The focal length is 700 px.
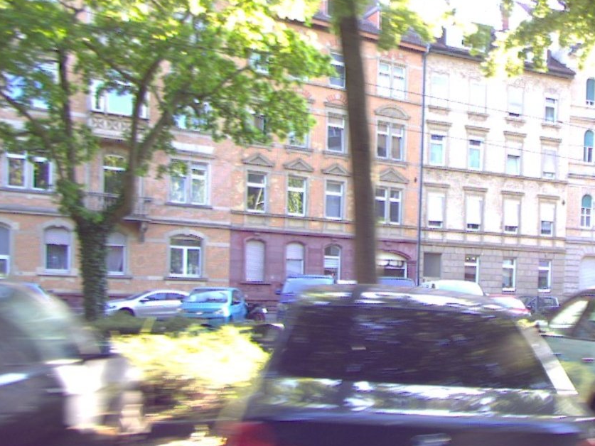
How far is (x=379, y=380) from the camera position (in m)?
2.83

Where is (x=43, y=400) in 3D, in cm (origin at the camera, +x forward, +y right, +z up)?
(358, -123, -84)

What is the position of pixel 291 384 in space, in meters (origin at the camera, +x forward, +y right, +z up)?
(2.72, -0.02, -0.61)

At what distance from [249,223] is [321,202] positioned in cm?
442

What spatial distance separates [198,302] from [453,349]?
60.6ft

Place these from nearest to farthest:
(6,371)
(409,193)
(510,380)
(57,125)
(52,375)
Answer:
(510,380)
(6,371)
(52,375)
(57,125)
(409,193)

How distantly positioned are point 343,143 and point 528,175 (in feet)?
128

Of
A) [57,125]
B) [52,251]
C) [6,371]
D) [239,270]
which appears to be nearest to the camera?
[6,371]

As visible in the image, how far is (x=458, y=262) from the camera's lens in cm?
4271

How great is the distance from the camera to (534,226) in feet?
146

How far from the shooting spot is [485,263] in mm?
43304

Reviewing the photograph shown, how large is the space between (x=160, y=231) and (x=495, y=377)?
1324 inches

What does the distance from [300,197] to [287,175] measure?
2781 millimetres

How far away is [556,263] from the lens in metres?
44.9

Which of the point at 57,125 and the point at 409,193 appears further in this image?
the point at 409,193

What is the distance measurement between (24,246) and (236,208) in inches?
393

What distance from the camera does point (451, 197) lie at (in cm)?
4290

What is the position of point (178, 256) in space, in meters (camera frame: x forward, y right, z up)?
(36.80, -5.89, -1.67)

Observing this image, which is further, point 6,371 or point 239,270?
point 239,270

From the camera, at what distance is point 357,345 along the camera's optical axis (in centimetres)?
310

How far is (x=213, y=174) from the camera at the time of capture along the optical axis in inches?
1461

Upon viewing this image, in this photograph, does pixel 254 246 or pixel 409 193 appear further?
pixel 409 193

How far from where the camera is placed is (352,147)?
8.21 m
